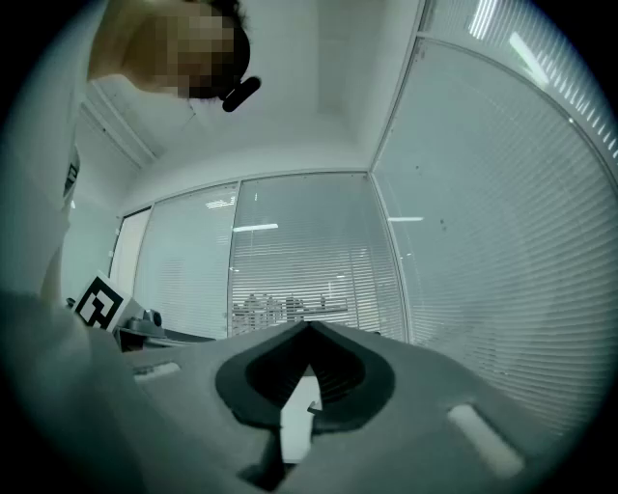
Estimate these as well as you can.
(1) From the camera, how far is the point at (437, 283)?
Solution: 609 millimetres.
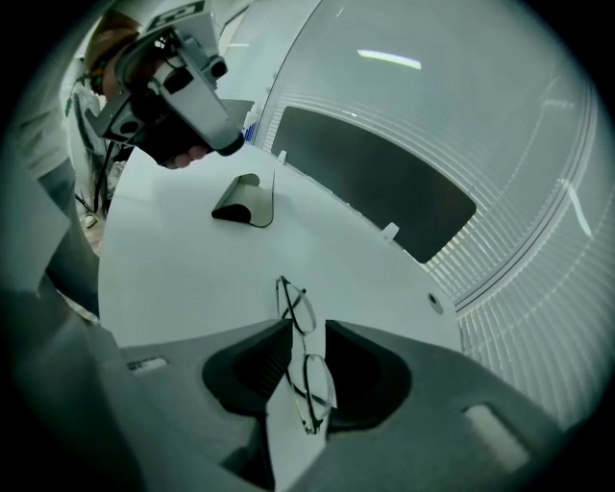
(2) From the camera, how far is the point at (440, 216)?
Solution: 315 millimetres.
